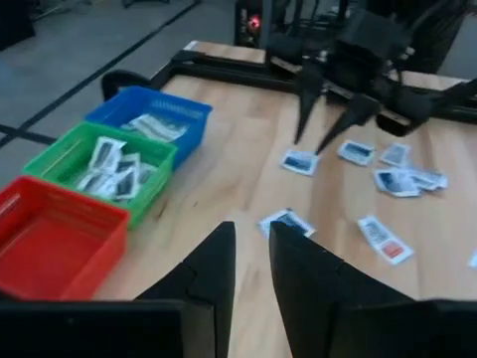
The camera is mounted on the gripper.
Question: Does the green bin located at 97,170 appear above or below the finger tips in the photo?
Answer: Above.

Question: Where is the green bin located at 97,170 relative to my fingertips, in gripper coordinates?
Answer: 0.176m left, 0.073m down, 0.299m forward.

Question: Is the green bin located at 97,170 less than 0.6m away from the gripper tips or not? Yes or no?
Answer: Yes

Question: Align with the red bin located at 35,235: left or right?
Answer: Left.

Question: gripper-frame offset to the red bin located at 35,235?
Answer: 0.230m left, 0.129m down, 0.230m forward.

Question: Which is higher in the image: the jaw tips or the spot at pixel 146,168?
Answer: The spot at pixel 146,168.

